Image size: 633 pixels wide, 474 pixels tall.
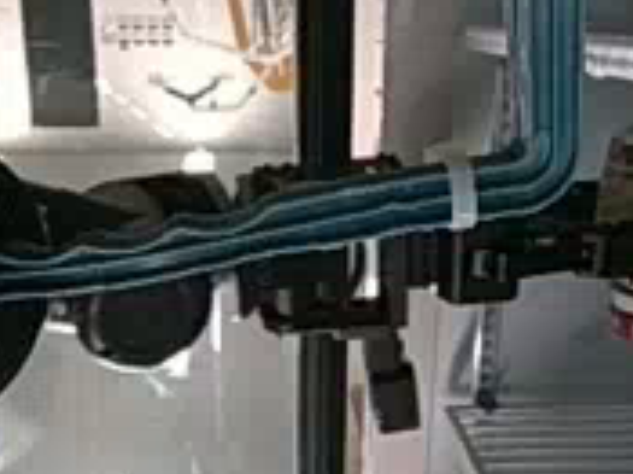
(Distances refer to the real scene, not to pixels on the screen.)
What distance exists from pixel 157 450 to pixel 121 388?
6.5 centimetres

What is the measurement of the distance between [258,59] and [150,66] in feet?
0.262

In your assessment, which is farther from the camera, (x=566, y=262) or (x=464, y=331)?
(x=464, y=331)

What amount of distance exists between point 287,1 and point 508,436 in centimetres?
37.2

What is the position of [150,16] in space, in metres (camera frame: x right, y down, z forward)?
(-0.121, -0.159, 0.571)

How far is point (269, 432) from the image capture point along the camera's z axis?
669 millimetres

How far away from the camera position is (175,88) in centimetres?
58.7

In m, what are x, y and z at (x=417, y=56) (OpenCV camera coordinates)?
(0.070, -0.126, 0.560)

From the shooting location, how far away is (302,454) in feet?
2.155

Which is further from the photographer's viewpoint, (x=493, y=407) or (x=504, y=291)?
(x=493, y=407)

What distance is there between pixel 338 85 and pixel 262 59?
68 millimetres

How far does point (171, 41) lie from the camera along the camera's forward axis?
1.896 ft

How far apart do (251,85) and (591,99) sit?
249 mm

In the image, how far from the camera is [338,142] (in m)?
0.577

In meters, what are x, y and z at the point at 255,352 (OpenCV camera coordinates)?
(-0.051, 0.096, 0.647)

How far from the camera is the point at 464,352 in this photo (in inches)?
24.68

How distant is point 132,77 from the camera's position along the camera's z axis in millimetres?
580

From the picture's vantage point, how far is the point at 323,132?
571 millimetres

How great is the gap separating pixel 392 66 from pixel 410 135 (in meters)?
0.051

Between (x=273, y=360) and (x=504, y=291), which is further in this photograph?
(x=273, y=360)

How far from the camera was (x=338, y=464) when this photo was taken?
654 mm
